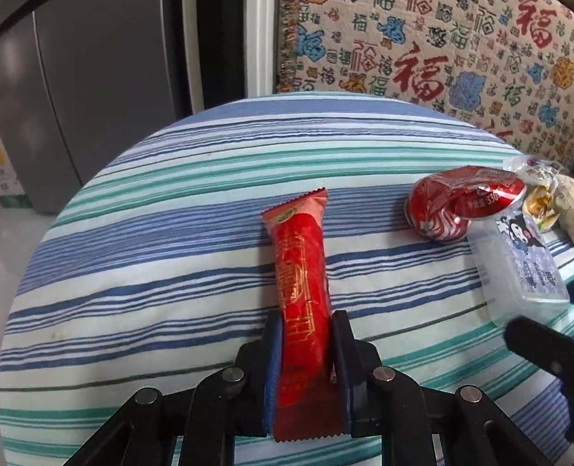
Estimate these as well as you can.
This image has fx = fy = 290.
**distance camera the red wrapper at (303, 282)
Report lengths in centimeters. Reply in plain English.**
The camera's distance to the red wrapper at (303, 282) comes out to 12.2 cm.

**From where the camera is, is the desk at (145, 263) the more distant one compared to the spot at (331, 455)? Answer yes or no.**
Yes

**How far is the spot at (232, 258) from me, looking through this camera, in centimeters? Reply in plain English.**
The spot at (232, 258) has a depth from the camera of 17.1 cm.

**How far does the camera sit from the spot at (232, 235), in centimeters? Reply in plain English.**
The spot at (232, 235) is at a depth of 18.4 cm.

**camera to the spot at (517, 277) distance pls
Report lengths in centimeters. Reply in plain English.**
The estimated depth of the spot at (517, 277) from the camera is 12.7 cm.

